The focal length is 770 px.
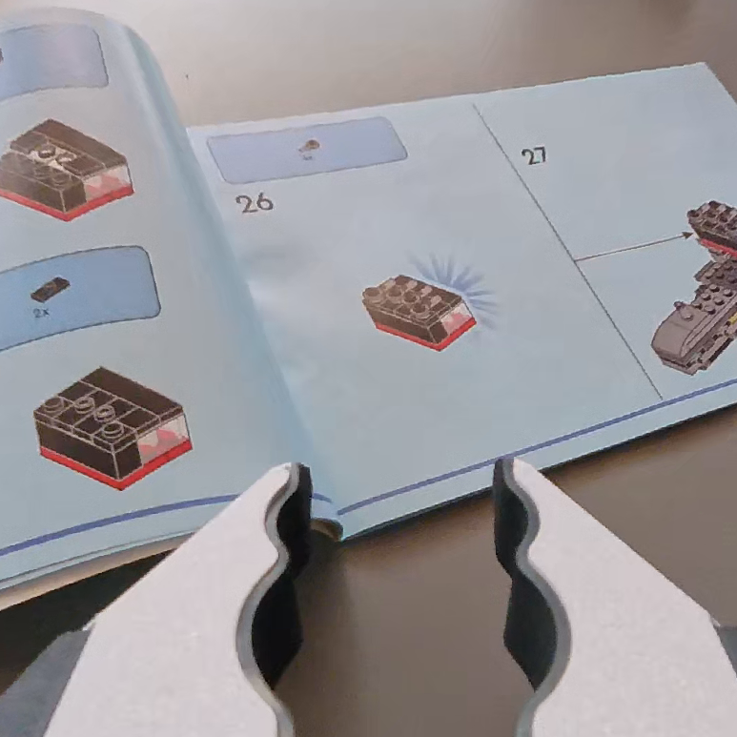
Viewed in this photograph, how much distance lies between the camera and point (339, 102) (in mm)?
255

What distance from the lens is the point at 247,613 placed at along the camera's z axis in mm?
93

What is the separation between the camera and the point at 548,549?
0.10 meters

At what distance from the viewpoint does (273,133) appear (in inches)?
9.47

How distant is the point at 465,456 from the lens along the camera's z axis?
0.608 ft

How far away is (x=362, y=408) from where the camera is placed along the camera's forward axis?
189 mm

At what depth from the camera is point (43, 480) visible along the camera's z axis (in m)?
0.14
